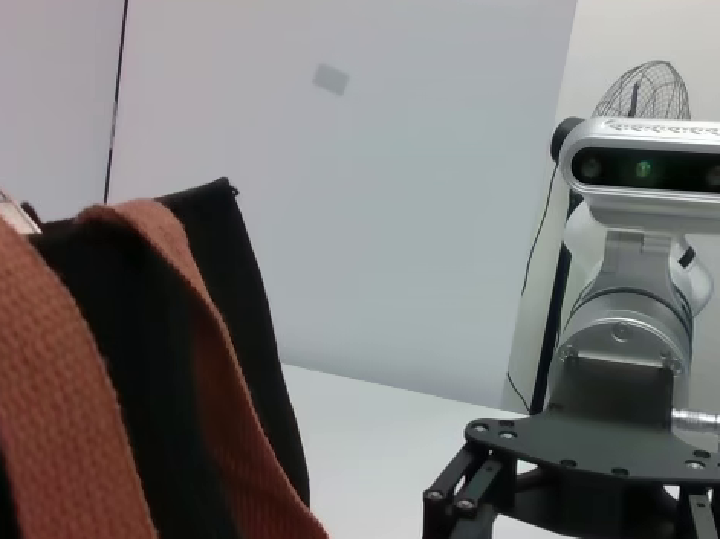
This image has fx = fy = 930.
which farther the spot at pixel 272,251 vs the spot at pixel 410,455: the spot at pixel 272,251
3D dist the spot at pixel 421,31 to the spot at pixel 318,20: 0.09 m
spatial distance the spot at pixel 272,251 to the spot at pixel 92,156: 0.18 m
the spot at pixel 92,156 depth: 0.83 m
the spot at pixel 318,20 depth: 0.80 m
